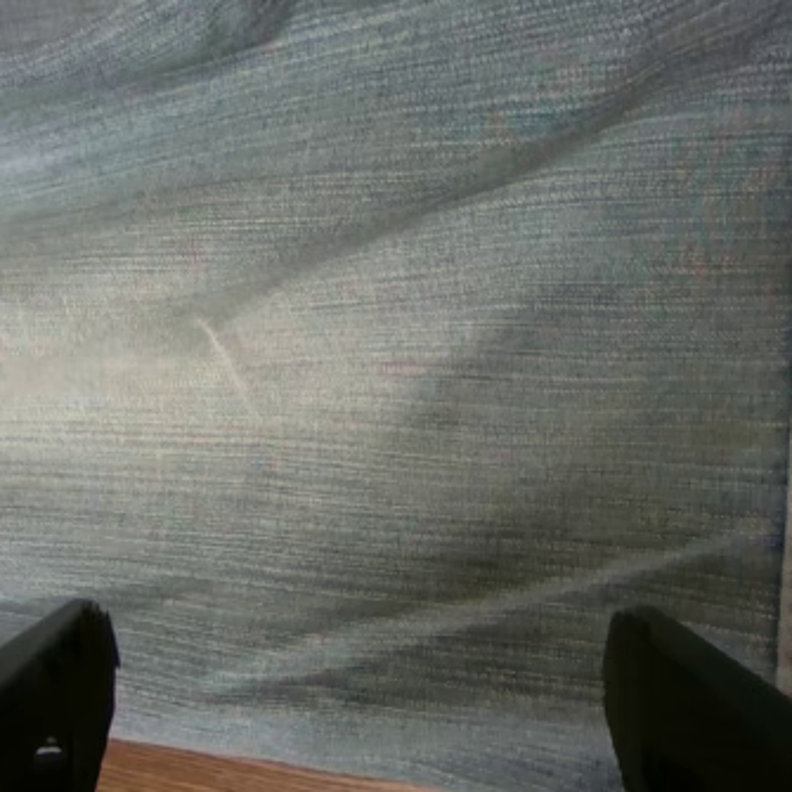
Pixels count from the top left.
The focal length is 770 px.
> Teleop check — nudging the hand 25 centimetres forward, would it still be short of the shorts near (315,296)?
no
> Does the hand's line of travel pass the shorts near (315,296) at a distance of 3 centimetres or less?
yes
